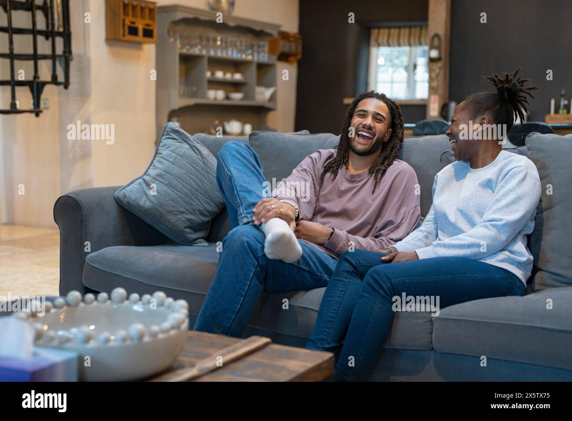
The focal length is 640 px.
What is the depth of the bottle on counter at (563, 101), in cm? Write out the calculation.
Edges: (564, 89), (561, 114)
Actual size ≈ 24.3 cm
Apparent size = √((564 - 561)² + (114 - 89)²) = 25 px
Depth = focal length × actual size / apparent size = 640 × 24.3 / 25 = 622.1 cm
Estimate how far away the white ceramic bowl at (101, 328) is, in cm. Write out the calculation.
Edges: (13, 314), (187, 302)
Actual size ≈ 31.3 cm
Apparent size = √((187 - 13)² + (314 - 302)²) = 174 px
Depth = focal length × actual size / apparent size = 640 × 31.3 / 174 = 115.1 cm
